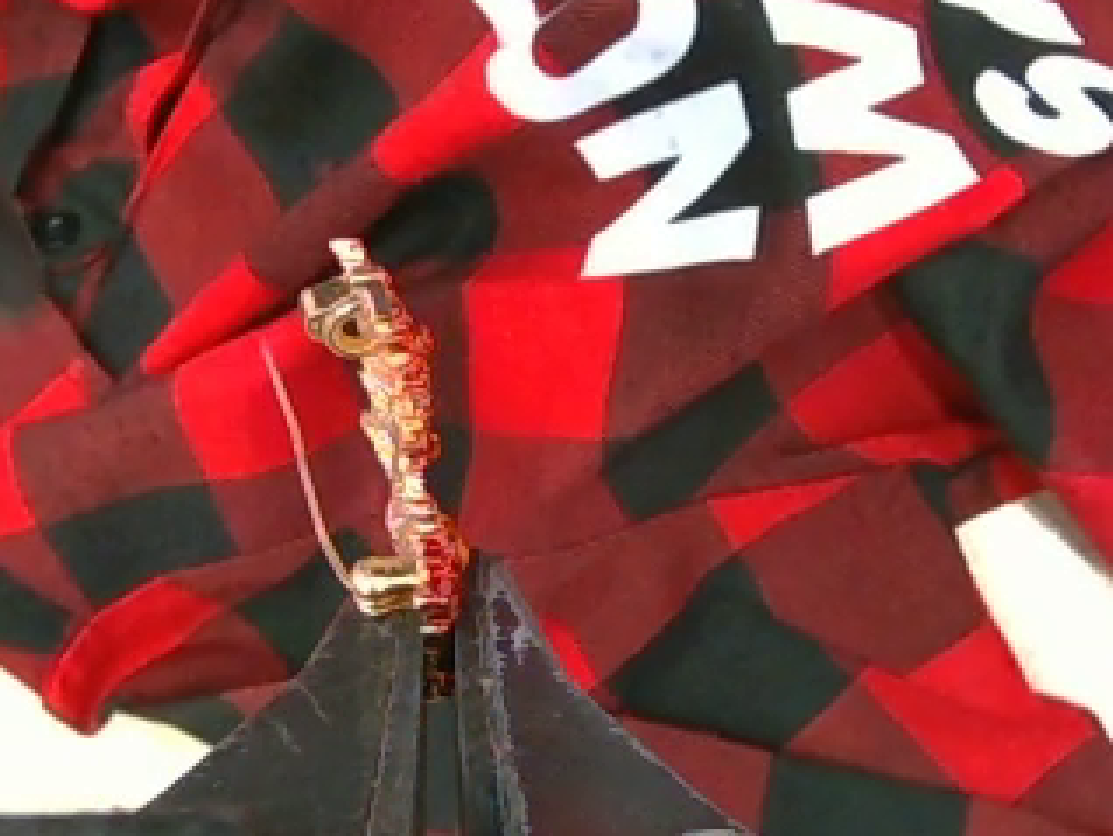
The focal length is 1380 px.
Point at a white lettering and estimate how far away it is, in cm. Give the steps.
Pixel: (694, 131)
Edge pixels: (655, 111), (673, 267)
Span in the image = √((673 − 655)² + (267 − 111)²) = 157 px
Real span ≈ 2.9 cm
Distance from the camera = focal length × real span ÷ span in the image = 1380 × 2.9 ÷ 157 = 25.5 cm
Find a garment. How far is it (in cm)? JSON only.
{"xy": [1093, 166], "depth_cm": 24.3}
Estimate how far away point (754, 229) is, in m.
0.23
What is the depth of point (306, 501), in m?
0.30
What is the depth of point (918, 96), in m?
0.24
